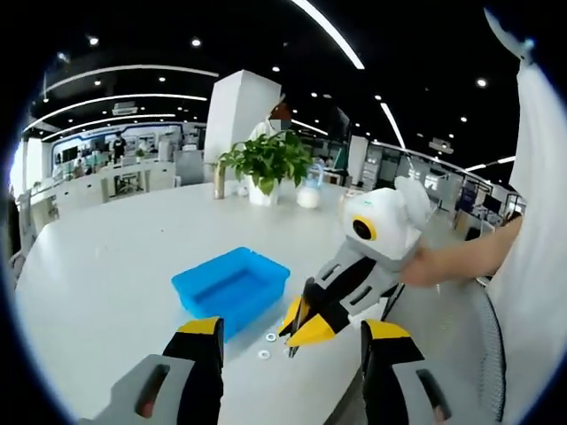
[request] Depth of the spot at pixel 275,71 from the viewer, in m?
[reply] 2.410 m
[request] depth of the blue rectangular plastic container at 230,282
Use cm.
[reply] 33.8 cm
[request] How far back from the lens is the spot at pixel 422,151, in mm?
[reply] 4417 mm
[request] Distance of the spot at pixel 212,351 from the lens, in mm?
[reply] 67 mm
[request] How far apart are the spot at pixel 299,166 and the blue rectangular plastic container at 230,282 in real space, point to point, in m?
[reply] 0.553 m
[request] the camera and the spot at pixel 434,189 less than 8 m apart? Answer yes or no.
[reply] yes
